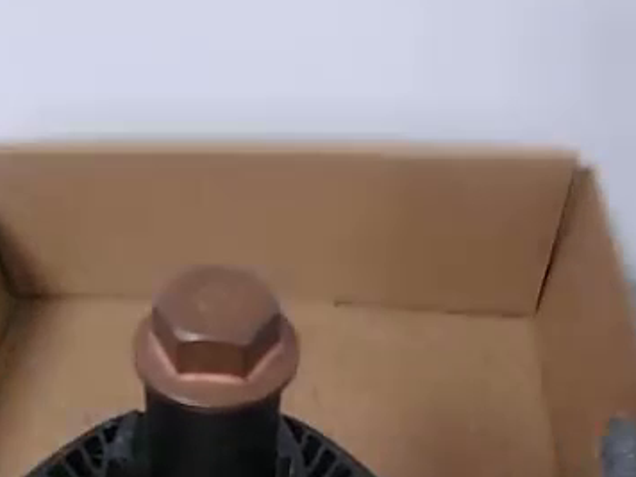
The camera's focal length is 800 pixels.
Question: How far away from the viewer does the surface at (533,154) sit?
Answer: Approximately 237 mm.

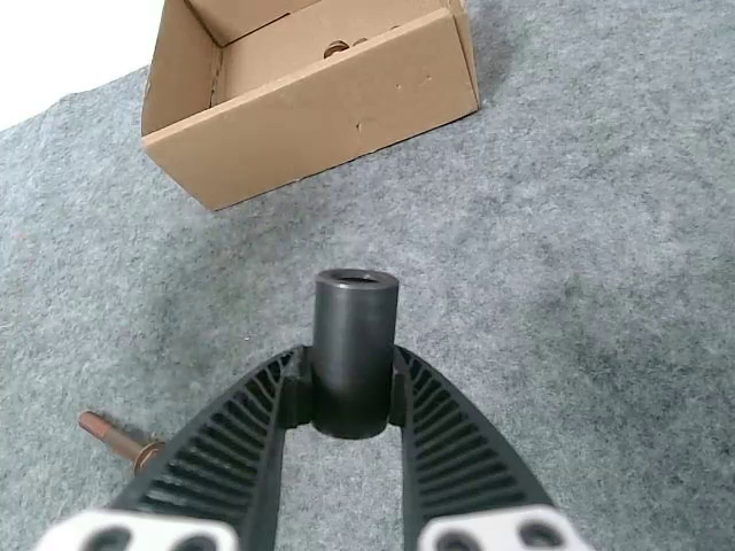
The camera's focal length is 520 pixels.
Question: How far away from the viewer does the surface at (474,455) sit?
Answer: Approximately 92 mm.

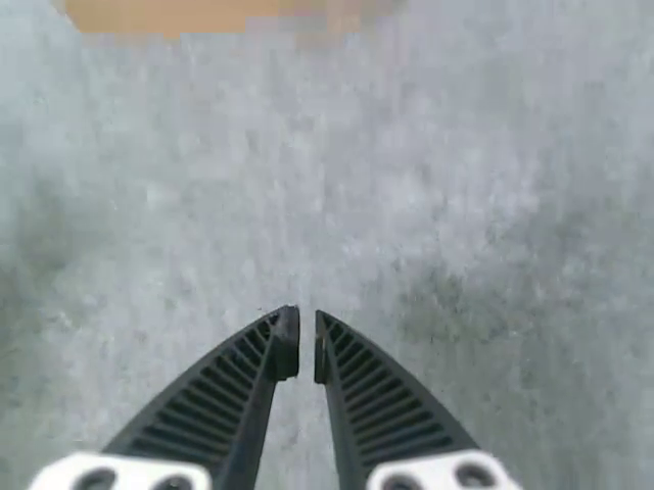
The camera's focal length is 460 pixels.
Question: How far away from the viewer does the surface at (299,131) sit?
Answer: Approximately 243 mm.

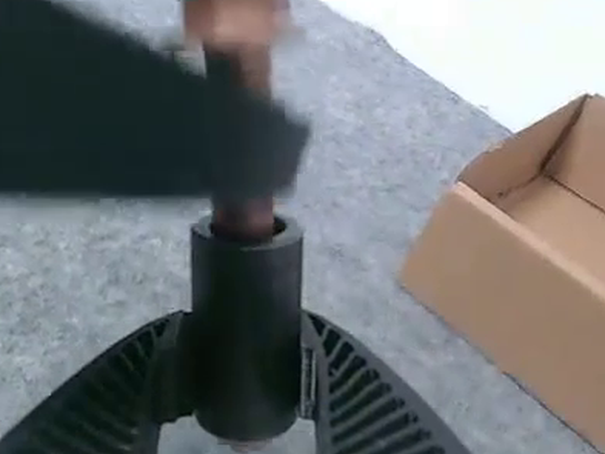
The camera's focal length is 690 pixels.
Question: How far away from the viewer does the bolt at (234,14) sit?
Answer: Approximately 102 mm.

